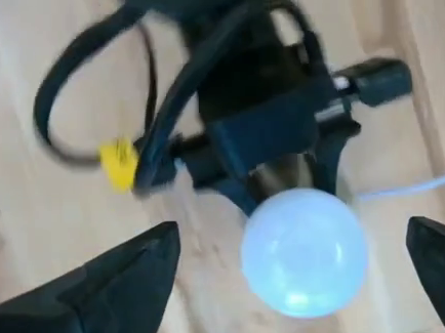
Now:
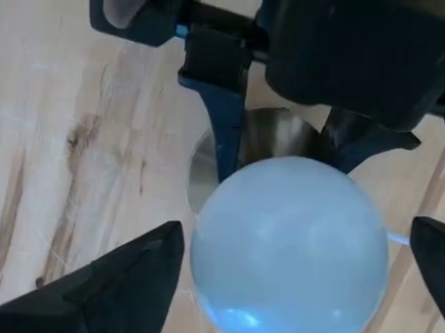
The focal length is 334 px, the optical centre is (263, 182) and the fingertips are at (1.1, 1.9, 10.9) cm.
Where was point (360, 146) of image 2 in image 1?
[325, 153]
